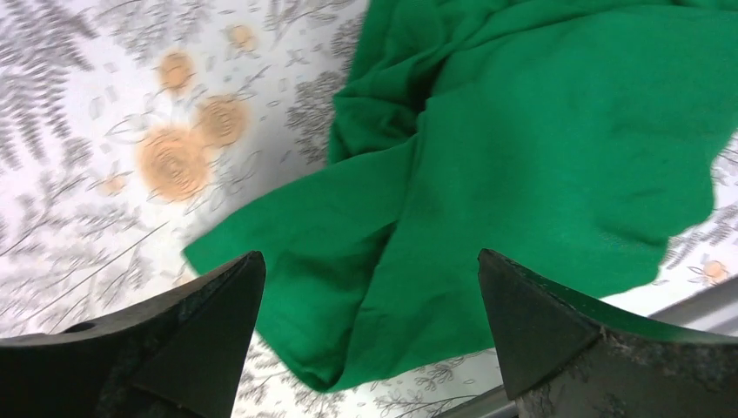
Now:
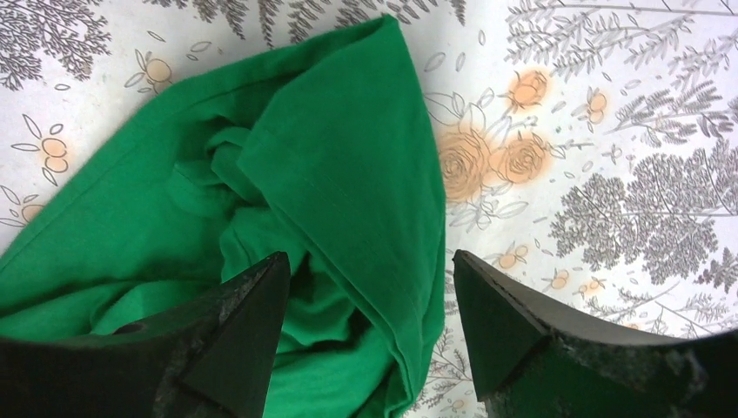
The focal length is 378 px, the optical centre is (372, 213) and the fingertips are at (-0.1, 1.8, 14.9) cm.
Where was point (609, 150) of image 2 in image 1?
[289, 58]
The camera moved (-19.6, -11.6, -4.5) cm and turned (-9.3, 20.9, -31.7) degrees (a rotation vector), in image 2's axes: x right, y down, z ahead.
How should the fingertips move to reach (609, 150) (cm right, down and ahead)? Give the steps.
In image 1: (289, 58)
Lens distortion: small
Corrected for the turn = (289, 58) rotated by (9.3, -20.9, 31.7) degrees = (258, -109)
Disparity in x = 258 − 609 = -351 px
Pixels from centre = 258 − 372 = -114 px
Depth = (focal length × move right − pixels from centre × move ahead) / disparity = (378 × (-19.6) − (-114) × (-4.5)) / (-351) = (-7408.8 − 513) / (-351) = -7921.8 / (-351) = 22.6 cm
Right of the camera ≈ 14.4 cm
Down from the camera ≈ -3.8 cm
From the fingertips = (right, down, depth) − fingertips = (14.4, -3.8, 22.6) − (-0.1, 1.8, 14.9) = (14.5, -5.6, 7.7) cm
Is that point where the fingertips would close? no
